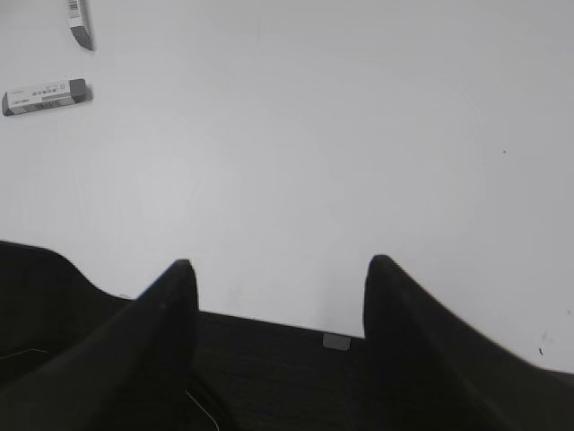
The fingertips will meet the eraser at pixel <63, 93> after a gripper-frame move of 161 mm left, 7 mm up and 240 mm forward.
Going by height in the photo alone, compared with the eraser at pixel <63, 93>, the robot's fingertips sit lower.
